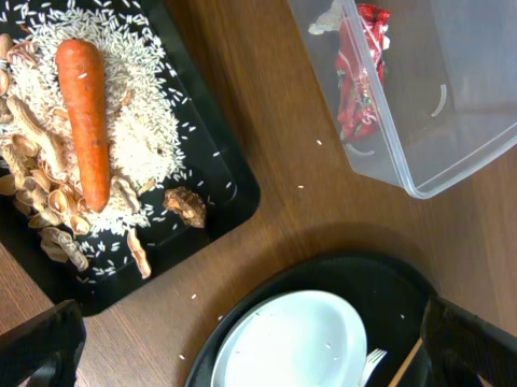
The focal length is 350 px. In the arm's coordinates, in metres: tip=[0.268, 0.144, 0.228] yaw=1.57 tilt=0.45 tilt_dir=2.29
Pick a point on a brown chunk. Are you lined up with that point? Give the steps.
Brown chunk: pixel (184, 203)
Going straight down, the gripper lands at: (164, 190)
Error right in the image ≈ 0.016 m
Error up in the image ≈ -0.010 m
Image right, in the arm's axes = (cos(yaw), sin(yaw)) = (cos(1.57), sin(1.57)) = (0.001, 1.000)
Image up, in the arm's axes = (-sin(yaw), cos(yaw)) = (-1.000, 0.001)
Move = error right · image right + error up · image up = 0.016 · (0.001, 1.000) + (-0.010) · (-1.000, 0.001) = (0.010, 0.016) m
Target = tip + move = (0.268, 0.144) + (0.010, 0.016) = (0.278, 0.160) m
Distance to move = √(0.010² + 0.016²) = 0.019 m
Lined up (within 0.02 m)? 0.019 < 0.02, so yes
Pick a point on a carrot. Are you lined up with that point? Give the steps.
Carrot: pixel (79, 57)
Going straight down, the gripper lands at: (164, 190)
Error right in the image ≈ -0.060 m
Error up in the image ≈ 0.103 m
Image right, in the arm's axes = (cos(yaw), sin(yaw)) = (cos(1.57), sin(1.57)) = (0.001, 1.000)
Image up, in the arm's axes = (-sin(yaw), cos(yaw)) = (-1.000, 0.001)
Move = error right · image right + error up · image up = -0.060 · (0.001, 1.000) + 0.103 · (-1.000, 0.001) = (-0.103, -0.060) m
Target = tip + move = (0.268, 0.144) + (-0.103, -0.060) = (0.165, 0.084) m
Distance to move = √((-0.103)² + (-0.060)²) = 0.119 m
Lined up (within 0.02 m)? 0.119 ≥ 0.02, so no
